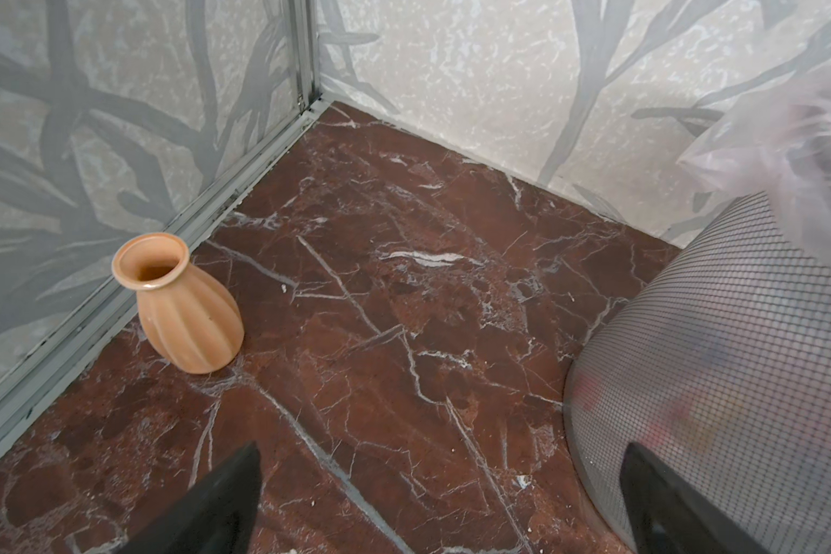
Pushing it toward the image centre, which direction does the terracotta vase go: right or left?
right
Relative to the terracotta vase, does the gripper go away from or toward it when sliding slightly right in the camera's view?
away from
